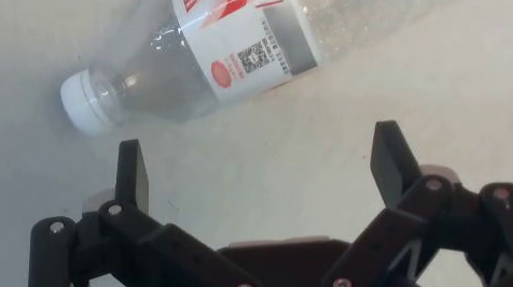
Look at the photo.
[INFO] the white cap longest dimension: 0.03 meters
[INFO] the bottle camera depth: 0.28 meters
